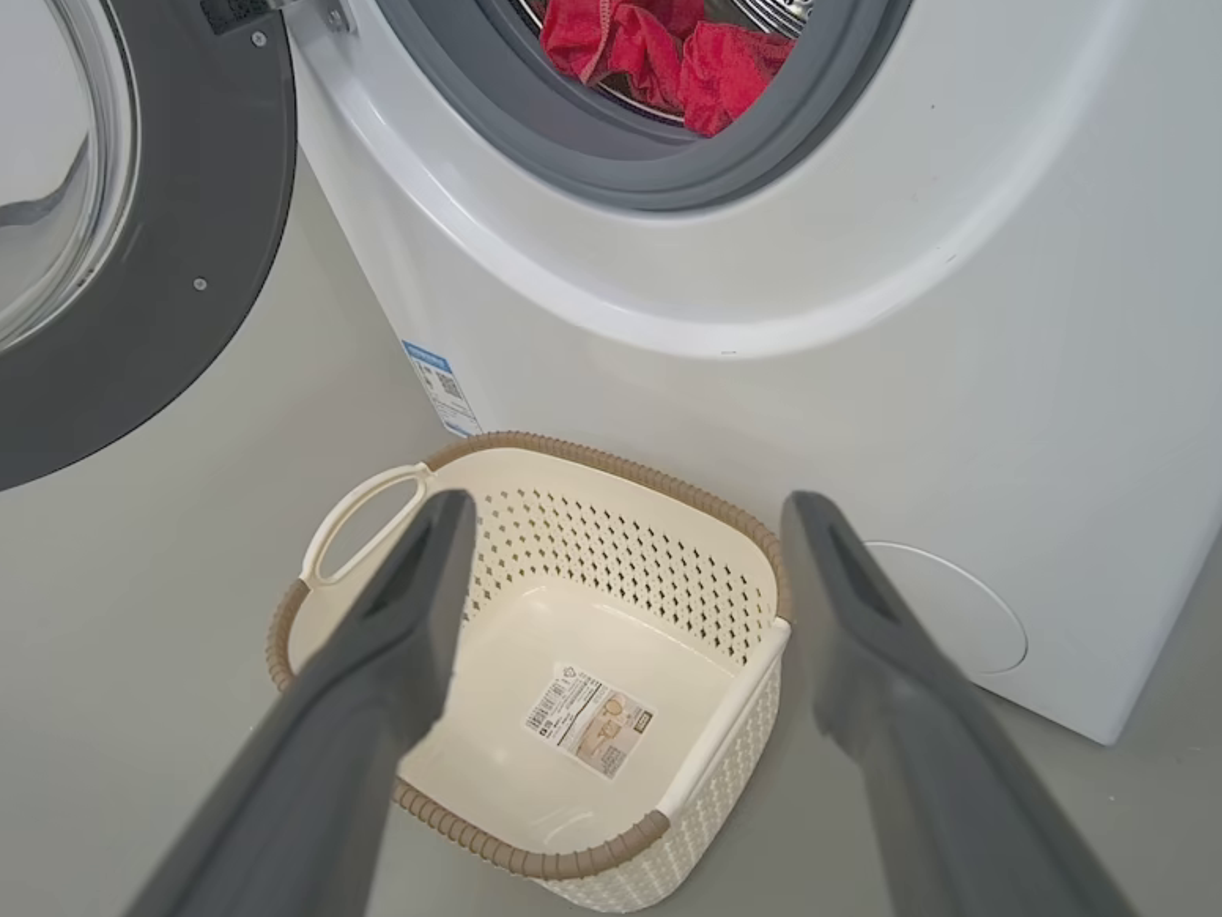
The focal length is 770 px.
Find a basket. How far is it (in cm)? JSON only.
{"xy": [578, 764], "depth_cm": 47.3}
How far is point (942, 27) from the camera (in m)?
0.254
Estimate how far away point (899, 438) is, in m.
0.357
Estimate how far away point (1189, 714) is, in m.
0.417
